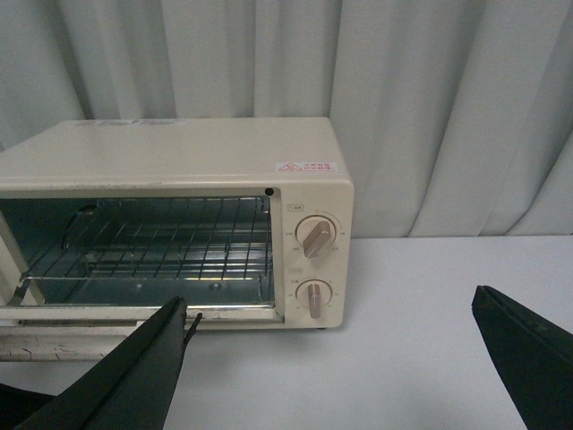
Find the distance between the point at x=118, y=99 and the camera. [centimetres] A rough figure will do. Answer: 45 centimetres
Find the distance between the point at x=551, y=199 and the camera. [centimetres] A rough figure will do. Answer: 53 centimetres
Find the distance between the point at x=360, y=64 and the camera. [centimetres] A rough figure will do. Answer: 42 centimetres
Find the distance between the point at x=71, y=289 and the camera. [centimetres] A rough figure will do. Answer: 43 centimetres
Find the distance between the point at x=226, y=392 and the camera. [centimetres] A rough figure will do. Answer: 36 centimetres
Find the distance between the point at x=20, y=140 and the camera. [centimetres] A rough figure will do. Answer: 47 centimetres
